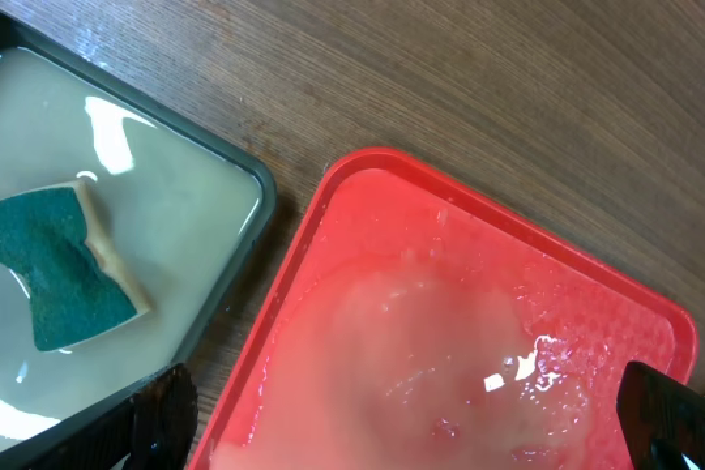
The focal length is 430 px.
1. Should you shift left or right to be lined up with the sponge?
Easy: left.
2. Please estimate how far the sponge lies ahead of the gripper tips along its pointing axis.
Something like 0.137 meters.
